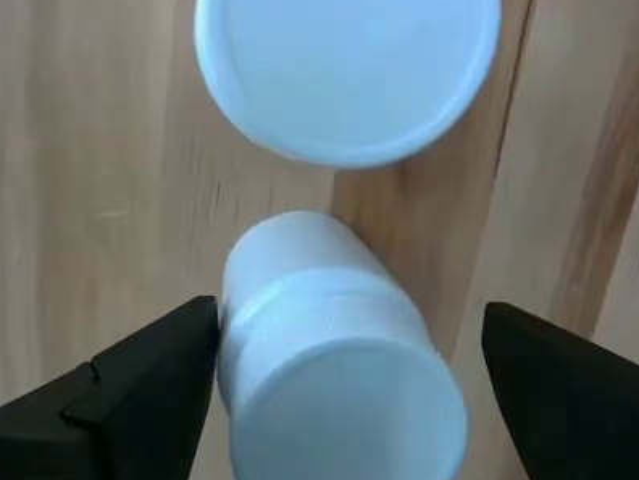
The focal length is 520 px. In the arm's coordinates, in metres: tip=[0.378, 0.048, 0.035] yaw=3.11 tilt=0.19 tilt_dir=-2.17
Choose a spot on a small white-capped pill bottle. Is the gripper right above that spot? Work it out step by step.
Small white-capped pill bottle: pixel (341, 378)
Where the gripper would land: (360, 328)
Offset right in the picture ~ -0.009 m
Offset up in the picture ~ 0.006 m (measured parallel to the ground, though from here the point appears below the landing spot)
Picture right, in the arm's axes = (cos(yaw), sin(yaw)) = (cos(3.11), sin(3.11)) = (-1.000, 0.032)
Picture up, in the arm's axes = (-sin(yaw), cos(yaw)) = (-0.032, -1.000)
Move = offset right * picture right + offset up * picture up = -0.009 * (-1.000, 0.032) + 0.006 * (-0.032, -1.000) = (0.009, -0.006) m
New position = tip + move = (0.378, 0.048) + (0.009, -0.006) = (0.387, 0.042) m
Length of the move = sqrt(0.009**2 + (-0.006)**2) = 0.011 m
Lined up (within 0.02 m)? 0.011 < 0.02, so yes
